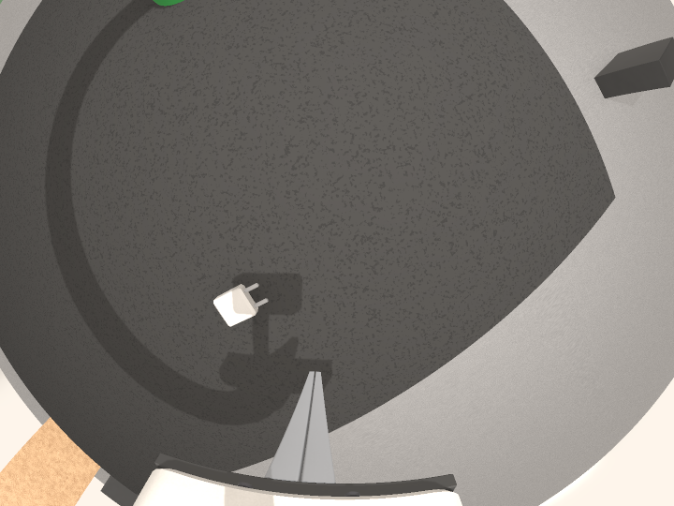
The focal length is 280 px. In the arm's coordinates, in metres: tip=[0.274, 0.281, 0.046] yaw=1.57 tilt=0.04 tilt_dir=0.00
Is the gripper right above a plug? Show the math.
Plug: pixel (238, 305)
Where the gripper would land: (325, 285)
Error right in the image ≈ -0.091 m
Error up in the image ≈ -0.019 m
Image right, in the arm's axes = (cos(yaw), sin(yaw)) = (cos(1.57), sin(1.57)) = (0.001, 1.000)
Image up, in the arm's axes = (-sin(yaw), cos(yaw)) = (-1.000, 0.001)
Move = error right × image right + error up × image up = -0.091 × (0.001, 1.000) + (-0.019) × (-1.000, 0.001) = (0.019, -0.091) m
Target = tip + move = (0.274, 0.281) + (0.019, -0.091) = (0.293, 0.190) m
Length of the move = √(0.019² + (-0.091)²) = 0.093 m
Lined up (within 0.02 m)? 0.093 ≥ 0.02, so no
